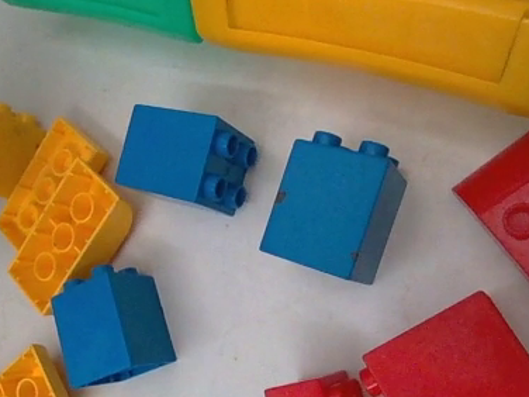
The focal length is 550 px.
Interpolating halfway from the small blue lego at (339, 196) toward the blue brick at (189, 156), is the new point to the right or left of where you started?
Answer: left
Which direction, left or right, in the image should the blue brick at (189, 156) be carried to place it onto the small blue lego at (339, 196)?
Answer: right
